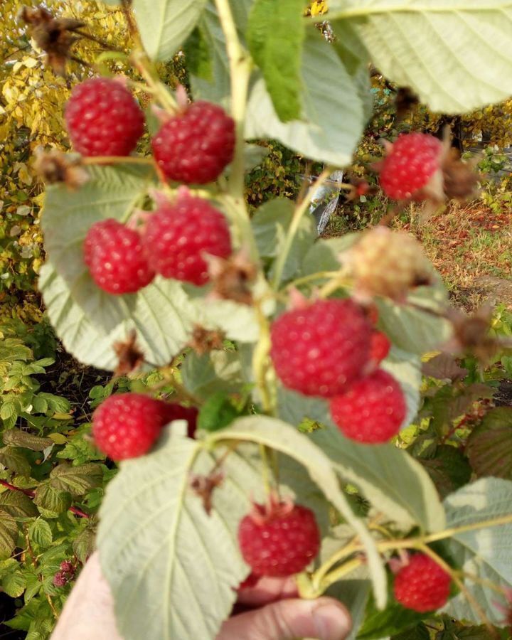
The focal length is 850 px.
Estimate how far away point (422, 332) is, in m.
0.202
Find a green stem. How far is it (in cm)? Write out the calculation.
Position in the image: (295, 226)
Edge pixels: (272, 286), (328, 166)
Apparent size = sqrt((328 - 272)**2 + (286 - 166)**2) = 132 px
Real size ~ 3.2 cm
Distance from the camera = focal length * real size / apparent size = 850 * 3.2 / 132 = 20.6 cm
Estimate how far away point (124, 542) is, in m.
0.214
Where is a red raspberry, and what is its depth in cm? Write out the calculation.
Position in the image: (321, 346)
Edge pixels: (277, 375), (365, 317)
Apparent size = sqrt((365 - 277)**2 + (375 - 317)**2) = 105 px
Real size ~ 2.1 cm
Distance from the camera = focal length * real size / apparent size = 850 * 2.1 / 105 = 17.0 cm
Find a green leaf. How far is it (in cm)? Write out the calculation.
Position in the image: (316, 473)
Edge pixels: (252, 416), (385, 602)
Apparent size = sqrt((385 - 252)**2 + (602 - 416)**2) = 229 px
Real size ~ 4.7 cm
Distance from the camera = focal length * real size / apparent size = 850 * 4.7 / 229 = 17.4 cm
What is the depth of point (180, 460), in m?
0.214
